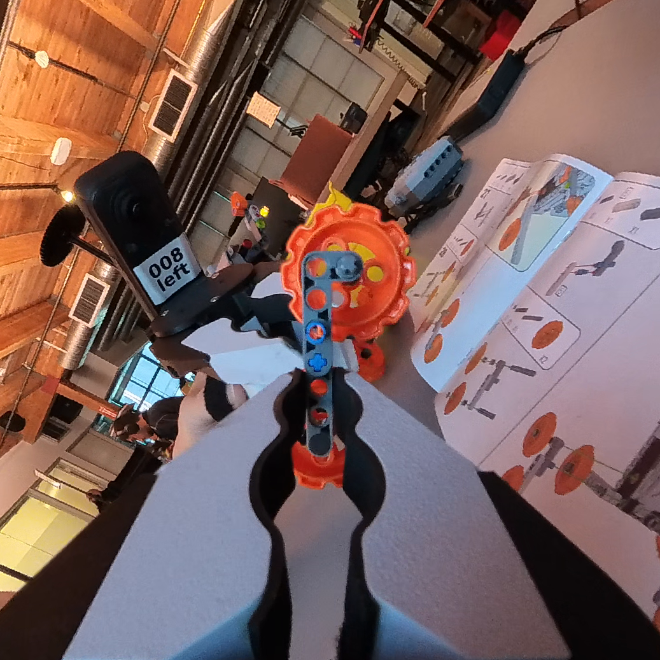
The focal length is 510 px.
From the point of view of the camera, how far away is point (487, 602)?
66mm

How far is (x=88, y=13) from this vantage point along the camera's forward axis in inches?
209.46

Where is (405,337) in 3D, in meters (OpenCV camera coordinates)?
(0.057, 0.011, 0.392)

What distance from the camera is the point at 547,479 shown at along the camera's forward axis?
0.158 metres

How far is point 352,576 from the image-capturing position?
0.070 metres

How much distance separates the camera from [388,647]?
6.3 centimetres

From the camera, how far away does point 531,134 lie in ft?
1.286

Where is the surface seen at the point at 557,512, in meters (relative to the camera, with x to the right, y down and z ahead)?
(0.068, 0.055, 0.146)

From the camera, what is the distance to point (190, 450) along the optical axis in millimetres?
98

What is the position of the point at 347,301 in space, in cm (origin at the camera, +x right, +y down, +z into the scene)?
(0.5, -0.6, 15.4)

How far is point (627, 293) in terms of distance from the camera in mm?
178

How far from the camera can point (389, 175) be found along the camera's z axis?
2321 mm
